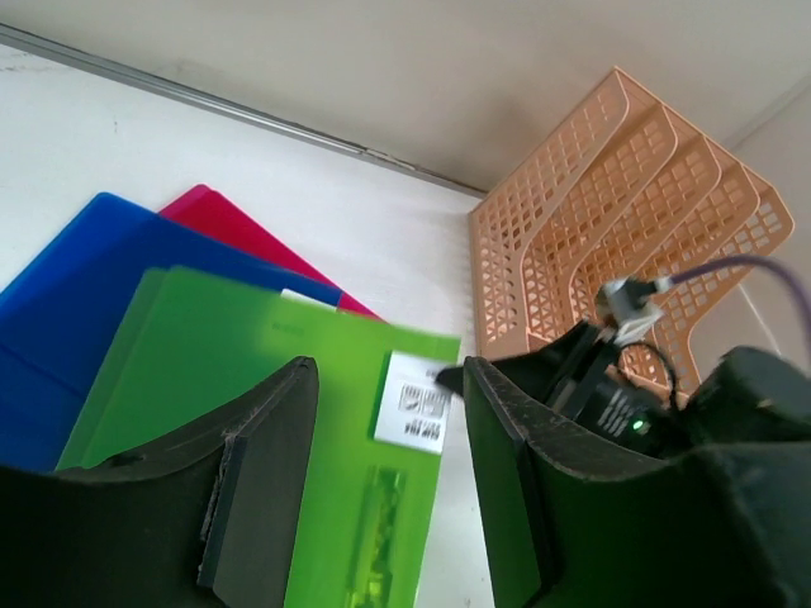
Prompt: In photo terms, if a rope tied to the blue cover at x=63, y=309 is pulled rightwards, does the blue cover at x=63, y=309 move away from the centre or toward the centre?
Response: toward the centre

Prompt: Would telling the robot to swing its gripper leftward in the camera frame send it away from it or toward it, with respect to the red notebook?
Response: toward it

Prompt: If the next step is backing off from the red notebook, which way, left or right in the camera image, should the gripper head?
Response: right

